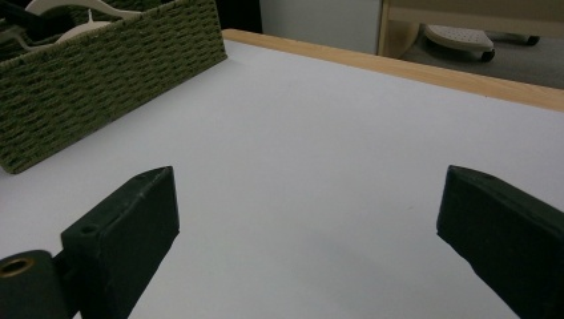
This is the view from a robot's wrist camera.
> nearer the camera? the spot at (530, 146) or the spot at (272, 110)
spot at (530, 146)
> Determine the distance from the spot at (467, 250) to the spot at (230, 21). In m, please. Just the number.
1.596
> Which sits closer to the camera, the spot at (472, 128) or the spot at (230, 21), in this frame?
spot at (472, 128)
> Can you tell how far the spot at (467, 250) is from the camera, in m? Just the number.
0.083
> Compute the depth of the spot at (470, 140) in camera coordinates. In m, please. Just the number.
0.316
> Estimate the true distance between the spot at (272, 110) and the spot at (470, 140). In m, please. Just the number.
0.242
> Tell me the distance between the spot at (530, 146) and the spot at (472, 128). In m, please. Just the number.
0.055
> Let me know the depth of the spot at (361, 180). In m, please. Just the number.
0.293
